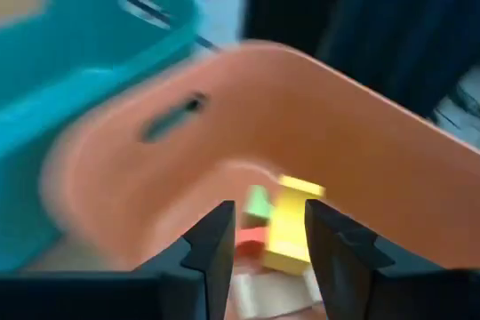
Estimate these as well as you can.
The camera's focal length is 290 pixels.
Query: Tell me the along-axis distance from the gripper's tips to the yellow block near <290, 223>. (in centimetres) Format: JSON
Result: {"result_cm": 8.1}
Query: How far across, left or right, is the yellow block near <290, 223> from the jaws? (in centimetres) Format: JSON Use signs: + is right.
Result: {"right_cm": 2.3}
